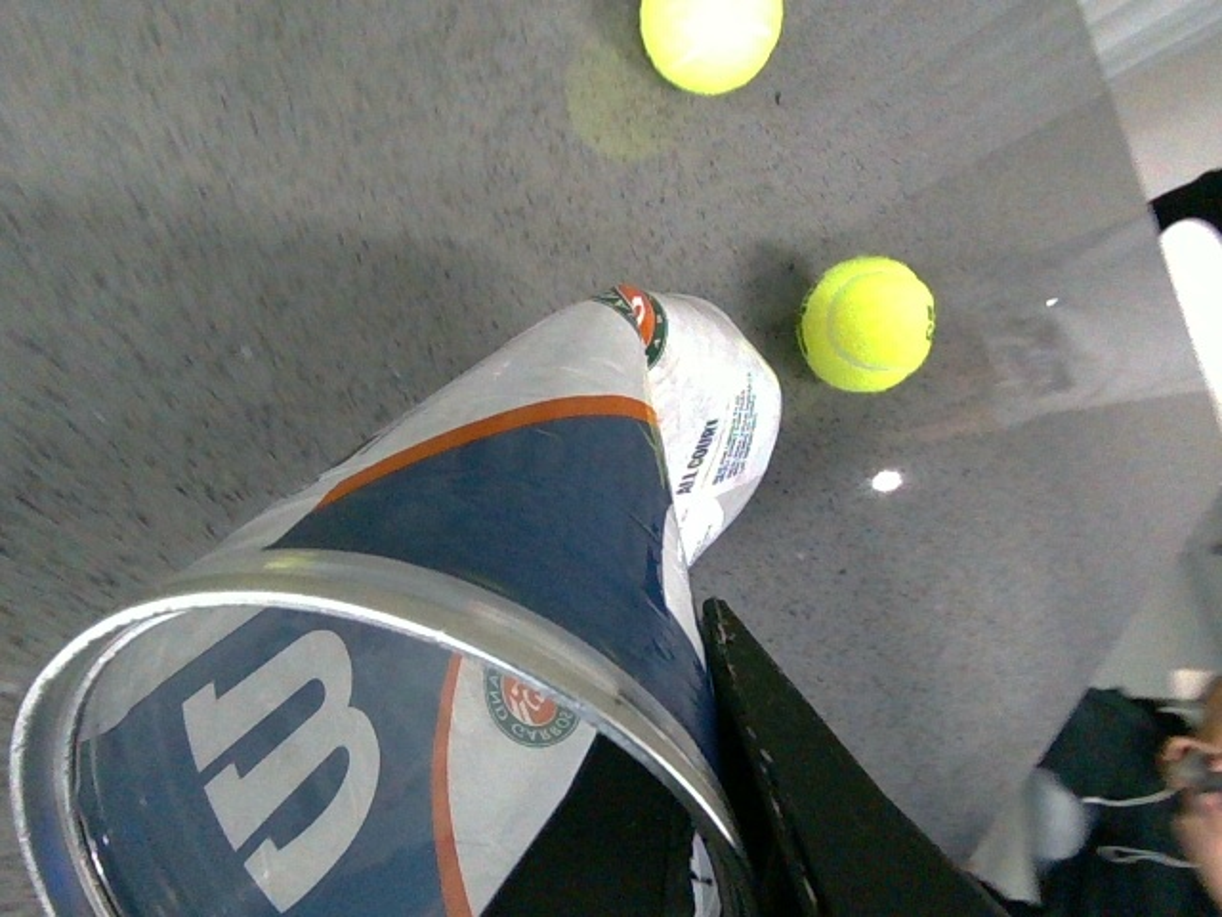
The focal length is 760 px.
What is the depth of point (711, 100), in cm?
41.1
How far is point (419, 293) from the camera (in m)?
0.280
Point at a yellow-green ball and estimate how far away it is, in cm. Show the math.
Position in the image: (867, 316)
Edges: (799, 323), (934, 323)
Size in pixels = 934 − 799 = 135 px
Real size ≈ 6.5 cm
Depth = focal length × real size / size in pixels = 760 × 6.5 / 135 = 36.6 cm
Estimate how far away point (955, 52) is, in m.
0.630
